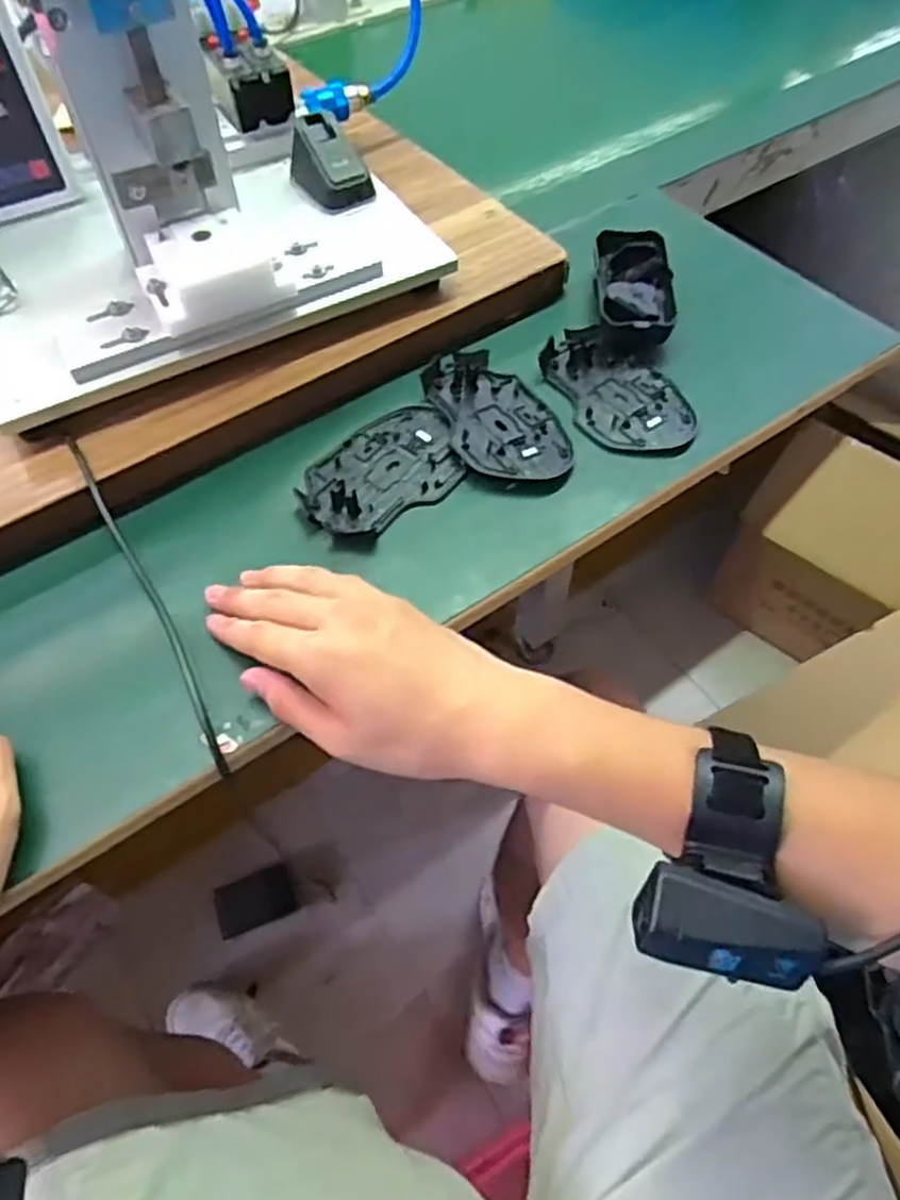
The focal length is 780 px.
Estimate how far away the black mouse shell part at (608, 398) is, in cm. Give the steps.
Edge pixels: (545, 344), (687, 449)
Actual span ≈ 11.7 cm
Span in the image = √((687 - 545)² + (449 - 344)²) = 177 px
Depth = focal length × actual span / span in the image = 780 × 11.7 / 177 = 51.6 cm
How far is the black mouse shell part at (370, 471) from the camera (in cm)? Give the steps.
Edge pixels: (302, 511), (450, 429)
Actual span ≈ 10.3 cm
Span in the image = √((450 - 302)² + (511 - 429)²) = 169 px
Depth = focal length × actual span / span in the image = 780 × 10.3 / 169 = 47.5 cm
